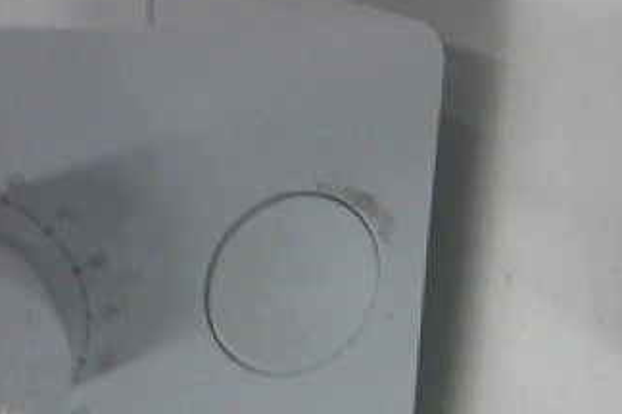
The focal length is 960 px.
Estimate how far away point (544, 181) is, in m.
0.178
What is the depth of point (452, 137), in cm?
20.6
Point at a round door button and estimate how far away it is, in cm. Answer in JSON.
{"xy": [294, 282], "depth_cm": 18.0}
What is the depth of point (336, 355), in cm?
19.0
